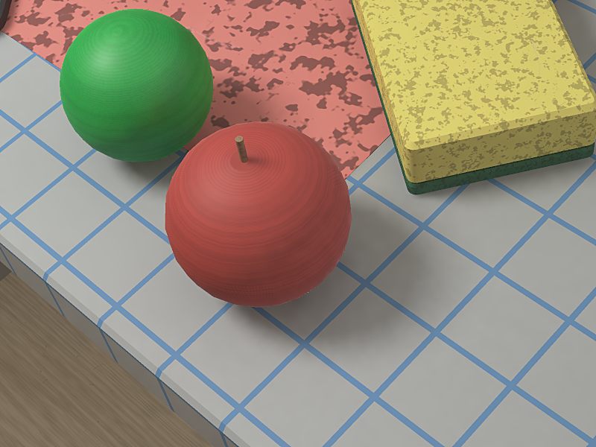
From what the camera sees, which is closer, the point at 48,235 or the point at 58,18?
the point at 48,235

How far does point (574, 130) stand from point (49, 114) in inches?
8.20

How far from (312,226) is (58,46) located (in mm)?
184

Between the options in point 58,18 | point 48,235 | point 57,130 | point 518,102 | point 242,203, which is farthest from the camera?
point 58,18

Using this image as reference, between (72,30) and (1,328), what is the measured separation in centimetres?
108.5

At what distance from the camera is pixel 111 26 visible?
1.326ft

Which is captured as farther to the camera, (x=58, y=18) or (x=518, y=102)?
(x=58, y=18)

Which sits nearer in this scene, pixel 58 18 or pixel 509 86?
pixel 509 86

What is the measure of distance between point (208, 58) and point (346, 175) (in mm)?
87

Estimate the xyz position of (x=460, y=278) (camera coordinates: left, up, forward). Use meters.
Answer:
(-0.056, -0.019, 0.390)

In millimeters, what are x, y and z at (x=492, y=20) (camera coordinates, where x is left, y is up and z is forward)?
(-72, 75, 421)

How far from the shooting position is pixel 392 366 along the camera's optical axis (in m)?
0.373

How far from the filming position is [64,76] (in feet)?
1.343

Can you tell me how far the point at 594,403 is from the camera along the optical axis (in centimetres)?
35.7

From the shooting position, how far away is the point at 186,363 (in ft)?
1.259

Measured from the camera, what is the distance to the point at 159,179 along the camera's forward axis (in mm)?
434

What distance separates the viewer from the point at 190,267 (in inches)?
14.42

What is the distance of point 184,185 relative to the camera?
362 millimetres

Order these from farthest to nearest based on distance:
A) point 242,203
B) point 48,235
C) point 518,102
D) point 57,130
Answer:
1. point 57,130
2. point 48,235
3. point 518,102
4. point 242,203

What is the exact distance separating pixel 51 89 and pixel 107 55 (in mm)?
81

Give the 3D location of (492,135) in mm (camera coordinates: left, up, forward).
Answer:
(-67, 31, 393)

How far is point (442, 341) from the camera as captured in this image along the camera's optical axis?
37.7cm

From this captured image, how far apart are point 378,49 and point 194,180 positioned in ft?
0.331
